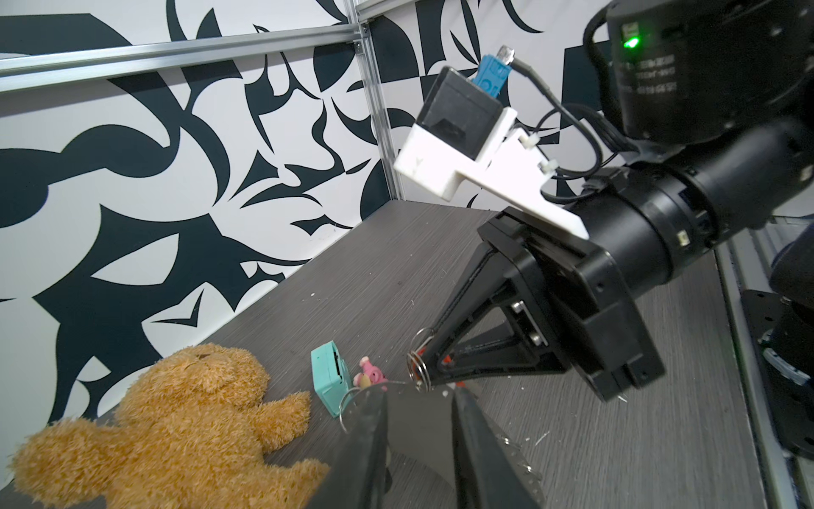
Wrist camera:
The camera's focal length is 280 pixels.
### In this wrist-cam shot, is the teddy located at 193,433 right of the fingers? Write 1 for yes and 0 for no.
0

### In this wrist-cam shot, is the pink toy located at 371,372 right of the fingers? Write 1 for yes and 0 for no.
0

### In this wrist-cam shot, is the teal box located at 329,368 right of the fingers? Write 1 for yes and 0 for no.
0

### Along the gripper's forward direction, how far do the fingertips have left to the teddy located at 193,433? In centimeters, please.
Still 10.8 centimeters.

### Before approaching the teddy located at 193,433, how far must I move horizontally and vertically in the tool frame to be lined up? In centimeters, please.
To line the gripper up with the teddy located at 193,433 in its own frame, it should move 21.3 centimeters left and 18.7 centimeters down.

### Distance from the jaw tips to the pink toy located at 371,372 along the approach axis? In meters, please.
Roughly 0.185 meters ahead of the tips.

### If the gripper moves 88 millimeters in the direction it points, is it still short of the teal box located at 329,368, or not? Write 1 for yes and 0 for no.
1

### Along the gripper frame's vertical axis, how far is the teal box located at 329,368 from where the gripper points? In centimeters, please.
Go 18.7 centimeters down.

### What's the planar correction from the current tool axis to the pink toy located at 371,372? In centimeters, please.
It's 5.3 centimeters left and 20.2 centimeters down in the gripper's frame.

